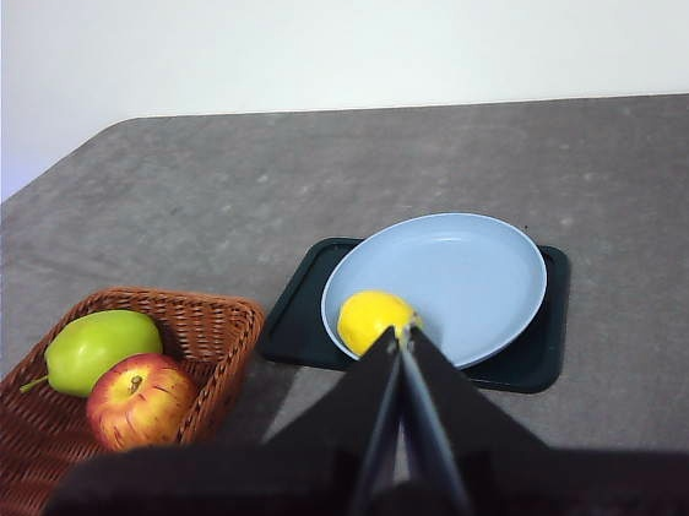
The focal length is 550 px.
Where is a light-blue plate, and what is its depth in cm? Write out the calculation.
Position in the image: (470, 271)
Opposite edges: (329, 279), (542, 296)
Size in pixels = √((542 - 329)² + (296 - 279)²) = 214 px
True size ≈ 19.2 cm
Distance from the camera = focal length × true size / size in pixels = 550 × 19.2 / 214 = 49.3 cm
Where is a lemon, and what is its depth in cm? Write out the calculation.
Position in the image: (369, 311)
Opposite edges: (338, 332), (405, 303)
Size in pixels = √((405 - 338)² + (332 - 303)²) = 73 px
True size ≈ 5.8 cm
Distance from the camera = focal length × true size / size in pixels = 550 × 5.8 / 73 = 43.7 cm
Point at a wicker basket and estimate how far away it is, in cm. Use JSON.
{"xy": [209, 332], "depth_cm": 47.8}
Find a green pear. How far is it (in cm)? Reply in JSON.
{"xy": [96, 340], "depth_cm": 43.3}
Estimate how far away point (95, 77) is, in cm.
97.2
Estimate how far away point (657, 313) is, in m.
0.451
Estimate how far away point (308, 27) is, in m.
0.812
